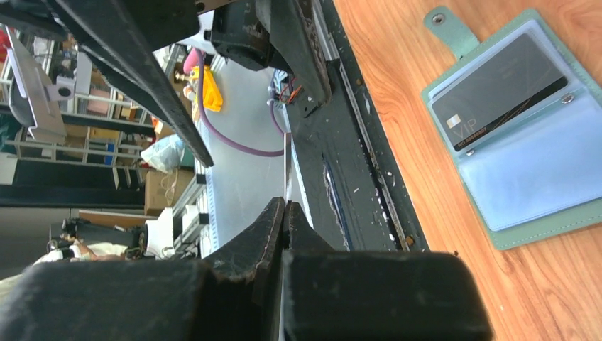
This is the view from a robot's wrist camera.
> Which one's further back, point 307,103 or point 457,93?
point 307,103
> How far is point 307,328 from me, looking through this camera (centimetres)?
2.9 cm from the camera.
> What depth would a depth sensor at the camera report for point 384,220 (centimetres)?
It's 32.7 cm away.
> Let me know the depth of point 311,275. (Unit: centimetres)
The depth is 3.2 cm.
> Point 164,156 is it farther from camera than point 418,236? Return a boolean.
true
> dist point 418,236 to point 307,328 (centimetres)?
About 29.6 cm.
